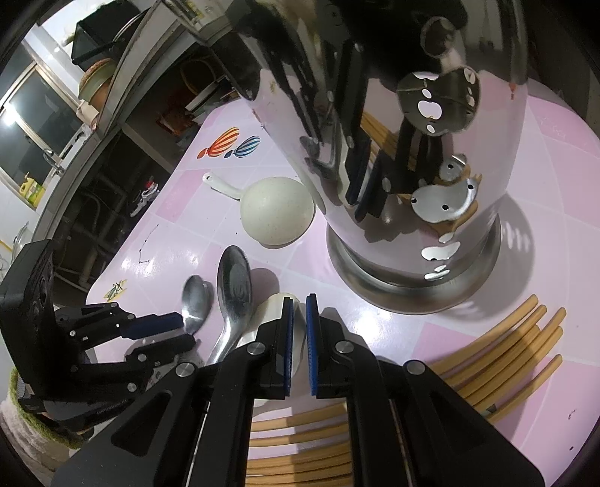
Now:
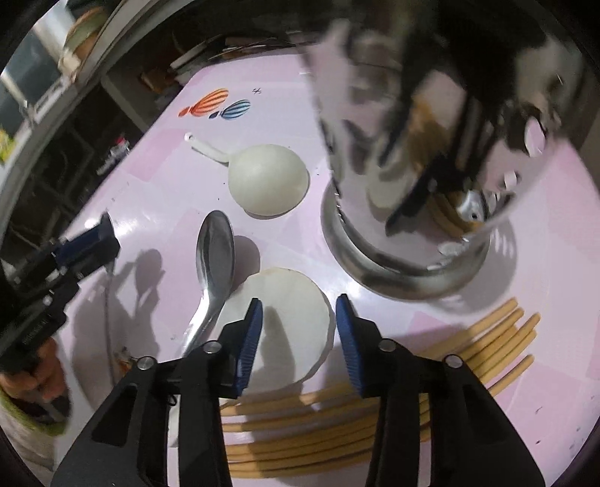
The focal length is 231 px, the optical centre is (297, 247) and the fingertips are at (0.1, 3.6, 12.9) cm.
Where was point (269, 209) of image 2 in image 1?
[280, 239]
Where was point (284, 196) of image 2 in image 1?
[292, 224]
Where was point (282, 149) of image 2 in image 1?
[286, 180]
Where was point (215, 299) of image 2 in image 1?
[237, 324]
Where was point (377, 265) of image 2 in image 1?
[381, 282]
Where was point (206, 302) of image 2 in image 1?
[228, 328]
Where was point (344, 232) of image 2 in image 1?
[346, 253]
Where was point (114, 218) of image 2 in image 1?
[147, 259]
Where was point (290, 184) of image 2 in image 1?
[296, 212]
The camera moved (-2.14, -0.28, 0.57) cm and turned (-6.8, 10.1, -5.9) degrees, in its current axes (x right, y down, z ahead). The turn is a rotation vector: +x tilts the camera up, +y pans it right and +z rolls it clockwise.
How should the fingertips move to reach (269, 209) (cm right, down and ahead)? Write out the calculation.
Same point in image 1: (280, 239)
Lens distortion: small
Corrected for the turn = (280, 239) rotated by (6.8, -10.1, 5.9) degrees = (240, 207)
Parallax in x = 240 - 269 = -29 px
Pixels from centre = 240 - 297 = -57 px
Depth = (focal length * move right - pixels from centre * move ahead) / parallax = (231 * (-2.14) - (-57) * 0.57) / (-29) = (-494.34 - (-32.49)) / (-29) = -461.85 / (-29) = 15.9 cm
Right of the camera = (x - centre x) * depth / focal length = (269 - 297) * 15.9 / 231 = -1.9 cm
Down from the camera = (y - centre y) * depth / focal length = (209 - 247) * 15.9 / 231 = -2.6 cm
From the fingertips = (right, down, depth) - fingertips = (-1.9, -2.6, 15.9) - (0.1, 3.6, 12.9) = (-2.0, -6.2, 3.0) cm
If I closed now, would that point be between the fingertips? no
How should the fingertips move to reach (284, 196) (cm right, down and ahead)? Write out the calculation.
Same point in image 1: (292, 224)
Lens distortion: small
Corrected for the turn = (292, 224) rotated by (6.8, -10.1, 5.9) degrees = (254, 193)
Parallax in x = 254 - 284 = -30 px
Pixels from centre = 254 - 297 = -43 px
Depth = (focal length * move right - pixels from centre * move ahead) / parallax = (231 * (-2.14) - (-43) * 0.57) / (-30) = (-494.34 - (-24.51)) / (-30) = -469.83 / (-30) = 15.7 cm
Right of the camera = (x - centre x) * depth / focal length = (284 - 297) * 15.7 / 231 = -0.9 cm
Down from the camera = (y - centre y) * depth / focal length = (196 - 247) * 15.7 / 231 = -3.5 cm
From the fingertips = (right, down, depth) - fingertips = (-0.9, -3.5, 15.7) - (0.1, 3.6, 12.9) = (-1.0, -7.1, 2.8) cm
If I closed now, would that point be between the fingertips? no
